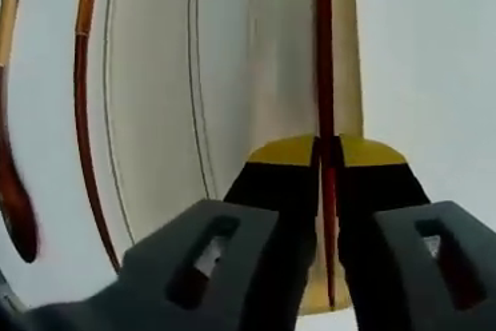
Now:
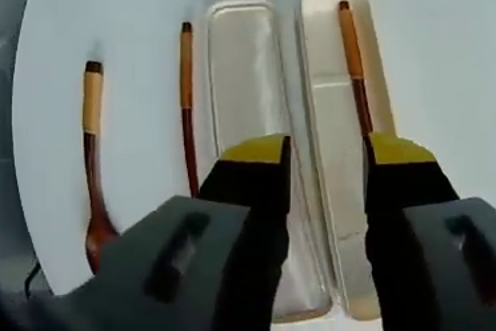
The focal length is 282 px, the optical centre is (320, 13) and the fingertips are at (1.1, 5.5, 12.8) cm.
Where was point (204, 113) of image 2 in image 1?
[100, 39]
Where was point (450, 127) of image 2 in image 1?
[420, 78]
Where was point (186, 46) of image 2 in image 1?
out of view
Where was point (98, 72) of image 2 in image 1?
out of view
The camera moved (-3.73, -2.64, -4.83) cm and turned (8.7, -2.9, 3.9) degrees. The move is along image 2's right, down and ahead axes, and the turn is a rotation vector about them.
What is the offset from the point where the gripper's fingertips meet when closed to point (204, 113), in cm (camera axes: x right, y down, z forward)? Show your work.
Match in image 1: (100, 39)
Lens distortion: too large to triangulate
Estimated depth ~ 17.3 cm
Right of the camera ~ -7.9 cm
Down from the camera ~ 6.8 cm
From the fingertips = (right, down, depth) - fingertips = (-7.9, 6.8, 17.3) - (1.1, 5.5, 12.8) = (-9.0, 1.3, 4.5) cm
Between the fingers? no
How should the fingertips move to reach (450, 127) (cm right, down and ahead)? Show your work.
Match in image 1: (420, 78)
Lens distortion: too large to triangulate
Estimated depth ~ 19.5 cm
Right of the camera ~ 10.4 cm
Down from the camera ~ 9.1 cm
From the fingertips = (right, down, depth) - fingertips = (10.4, 9.1, 19.5) - (1.1, 5.5, 12.8) = (9.3, 3.6, 6.7) cm
Between the fingers? no
